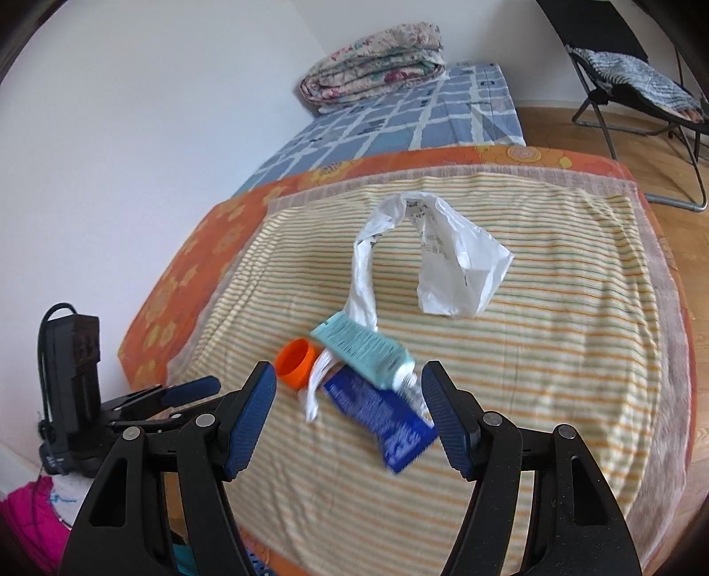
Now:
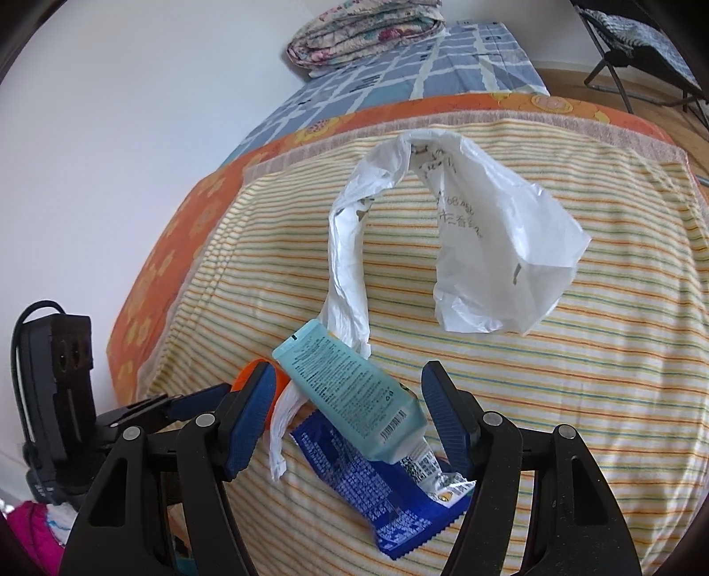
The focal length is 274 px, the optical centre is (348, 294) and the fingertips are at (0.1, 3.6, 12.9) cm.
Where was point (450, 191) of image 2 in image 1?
[429, 231]
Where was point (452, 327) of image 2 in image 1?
[427, 310]
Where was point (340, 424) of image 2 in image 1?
[360, 368]
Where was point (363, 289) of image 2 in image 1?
[372, 293]
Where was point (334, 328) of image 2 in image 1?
[353, 317]
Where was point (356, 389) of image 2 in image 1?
[370, 347]
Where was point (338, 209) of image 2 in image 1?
[359, 240]
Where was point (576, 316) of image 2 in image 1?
[512, 307]
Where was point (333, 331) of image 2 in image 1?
[353, 318]
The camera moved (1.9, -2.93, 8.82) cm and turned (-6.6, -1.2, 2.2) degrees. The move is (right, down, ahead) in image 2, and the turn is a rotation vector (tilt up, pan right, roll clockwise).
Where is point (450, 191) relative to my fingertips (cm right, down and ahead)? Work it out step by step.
Same point in image 1: (429, 231)
Lens distortion: too large to triangulate
Depth ≈ 11.6 cm
Right of the camera ≈ 4.8 cm
Down from the camera ≈ -4.9 cm
From the fingertips = (right, down, depth) − fingertips = (4.8, -4.9, 11.6) − (0.1, 3.6, 12.9) = (4.7, -8.5, -1.3) cm
If I closed now, would that point be between the fingertips? no
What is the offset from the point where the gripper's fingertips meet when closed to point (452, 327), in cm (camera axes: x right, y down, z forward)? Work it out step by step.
Same point in image 1: (427, 310)
Lens distortion: small
With the camera's turn undone = (427, 310) rotated by (6.6, 1.2, -2.2) degrees = (433, 275)
Parallax in y = 275 − 327 = -52 px
Pixels from centre = 275 − 294 = -19 px
Depth = (focal length × move down − pixels from centre × move ahead) / parallax = (274 × (-2.93) − (-19) × 8.82) / (-52) = (-802.82 − (-167.58)) / (-52) = -635.24 / (-52) = 12.2 cm
Right of the camera ≈ 4.9 cm
Down from the camera ≈ 1.6 cm
From the fingertips = (right, down, depth) − fingertips = (4.9, 1.6, 12.2) − (0.1, 3.6, 12.9) = (4.8, -2.0, -0.7) cm
If I closed now, would that point be between the fingertips? no
